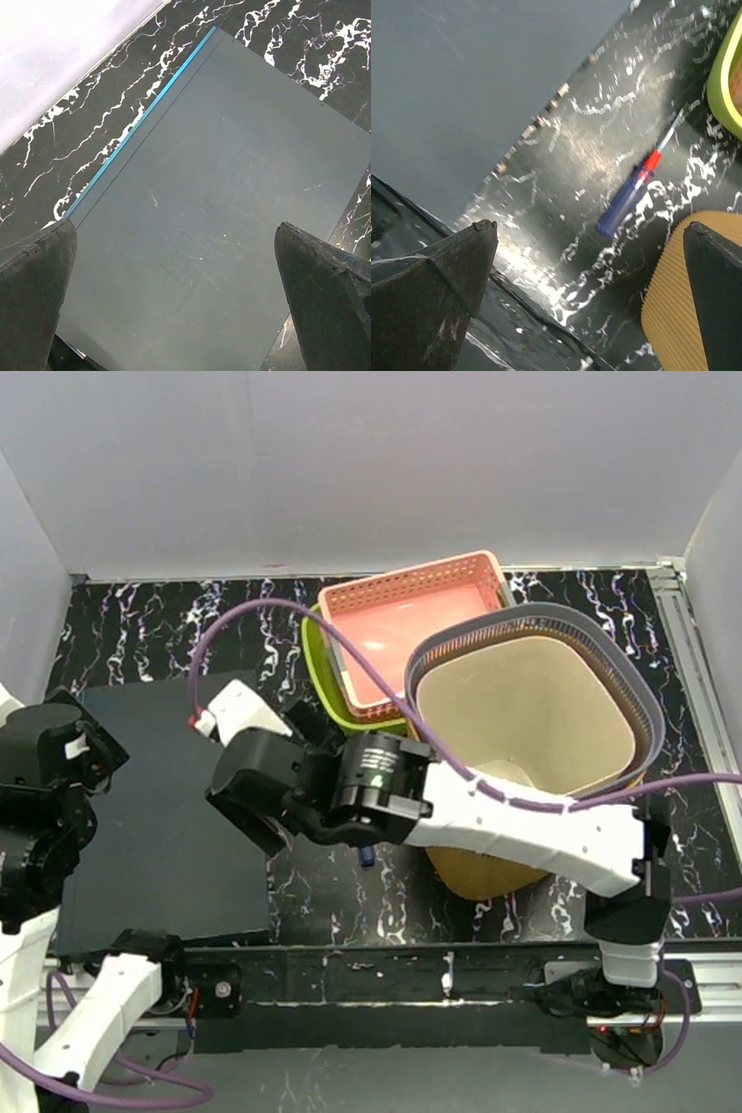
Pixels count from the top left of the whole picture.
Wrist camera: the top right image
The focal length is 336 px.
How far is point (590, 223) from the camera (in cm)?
41.5
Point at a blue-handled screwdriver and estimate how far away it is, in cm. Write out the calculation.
Position in the image: (628, 197)
Opposite edges: (602, 233), (675, 130)
Apparent size = sqrt((675 - 602)^2 + (233 - 130)^2) = 126 px
True size: about 16.2 cm
Depth = focal length * true size / apparent size = 336 * 16.2 / 126 = 43.2 cm
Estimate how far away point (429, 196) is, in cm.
33.0
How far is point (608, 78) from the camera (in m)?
0.41
